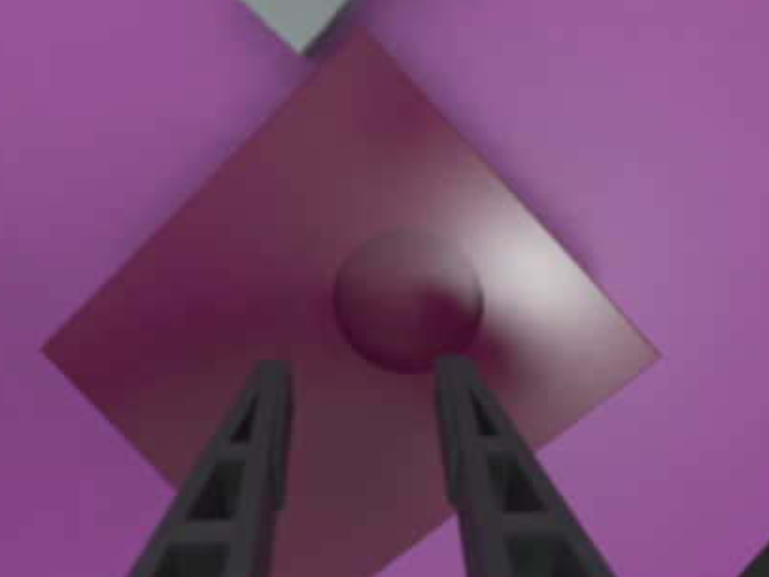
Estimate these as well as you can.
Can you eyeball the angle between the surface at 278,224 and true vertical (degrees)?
90
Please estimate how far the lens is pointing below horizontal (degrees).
75
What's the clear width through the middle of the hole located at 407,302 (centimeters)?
4
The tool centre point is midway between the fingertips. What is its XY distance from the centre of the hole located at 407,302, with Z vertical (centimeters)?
1
